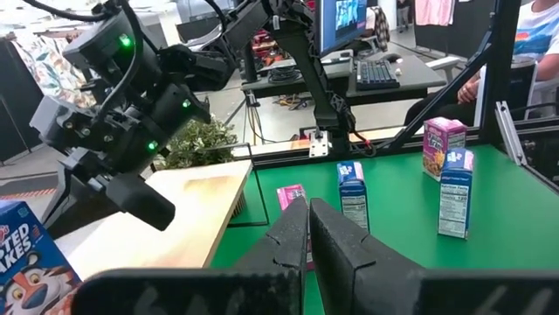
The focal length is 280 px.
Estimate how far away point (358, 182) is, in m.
0.428
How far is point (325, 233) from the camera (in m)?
0.078
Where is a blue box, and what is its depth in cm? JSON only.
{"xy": [457, 173], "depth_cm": 40.3}
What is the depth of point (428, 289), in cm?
3.5
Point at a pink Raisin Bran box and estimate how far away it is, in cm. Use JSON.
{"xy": [445, 130], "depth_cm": 52.9}
